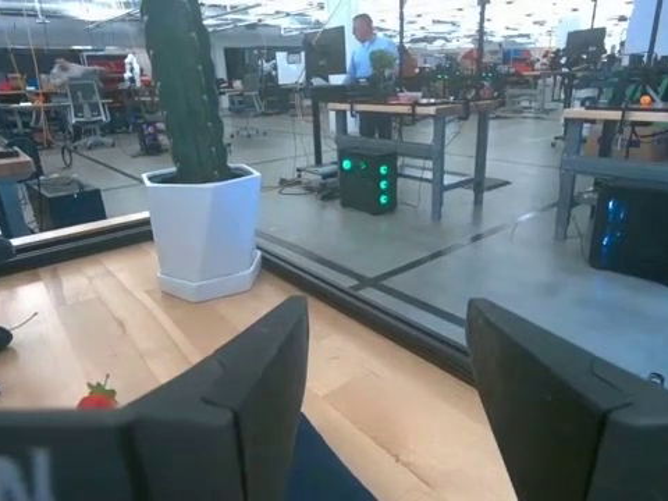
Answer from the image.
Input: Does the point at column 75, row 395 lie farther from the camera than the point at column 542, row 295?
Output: No
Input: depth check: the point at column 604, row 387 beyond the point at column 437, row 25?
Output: No
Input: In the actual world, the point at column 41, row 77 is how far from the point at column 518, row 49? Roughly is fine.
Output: Around 4.0m
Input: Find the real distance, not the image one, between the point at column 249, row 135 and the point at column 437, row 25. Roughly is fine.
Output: Around 1.9m
